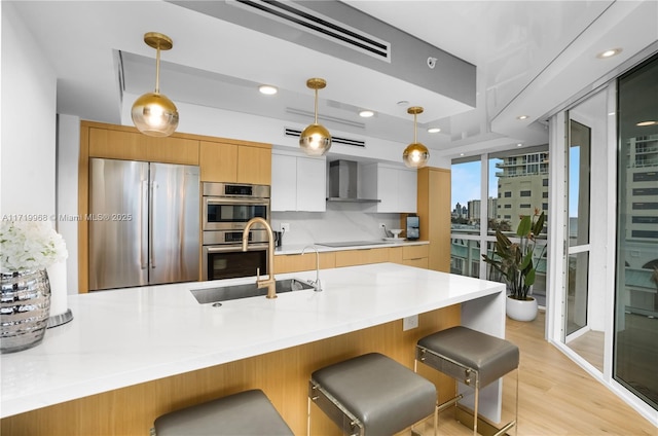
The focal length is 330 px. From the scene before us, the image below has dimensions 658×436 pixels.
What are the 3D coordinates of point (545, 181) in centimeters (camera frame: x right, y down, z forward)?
(297, -50, 455)

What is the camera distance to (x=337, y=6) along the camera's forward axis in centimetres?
174

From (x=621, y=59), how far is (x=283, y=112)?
9.08 feet

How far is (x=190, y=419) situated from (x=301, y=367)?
2.04 ft

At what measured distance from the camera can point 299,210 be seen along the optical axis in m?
4.31

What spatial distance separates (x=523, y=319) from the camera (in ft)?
13.4

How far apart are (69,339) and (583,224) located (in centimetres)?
402

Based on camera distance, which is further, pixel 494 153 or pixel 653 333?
pixel 494 153

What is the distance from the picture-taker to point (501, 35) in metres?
2.07

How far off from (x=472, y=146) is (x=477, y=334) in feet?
12.2

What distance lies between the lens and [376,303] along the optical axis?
165cm

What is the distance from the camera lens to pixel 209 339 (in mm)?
1171

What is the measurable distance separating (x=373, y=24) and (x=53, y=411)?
7.43ft

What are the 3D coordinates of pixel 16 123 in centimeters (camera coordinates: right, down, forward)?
(-123, -37, 130)

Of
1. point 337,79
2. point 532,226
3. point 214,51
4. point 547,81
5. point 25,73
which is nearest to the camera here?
point 25,73

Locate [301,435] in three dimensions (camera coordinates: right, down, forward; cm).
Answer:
(-14, 111, 169)

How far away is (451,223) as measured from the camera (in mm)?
5840

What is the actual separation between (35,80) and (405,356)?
2.45 metres

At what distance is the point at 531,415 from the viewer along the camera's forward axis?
7.45 feet

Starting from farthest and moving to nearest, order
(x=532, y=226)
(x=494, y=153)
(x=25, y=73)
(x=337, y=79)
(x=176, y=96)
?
(x=494, y=153) > (x=532, y=226) > (x=176, y=96) > (x=337, y=79) > (x=25, y=73)

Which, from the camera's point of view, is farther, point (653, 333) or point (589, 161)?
point (589, 161)

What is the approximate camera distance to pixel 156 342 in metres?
1.13
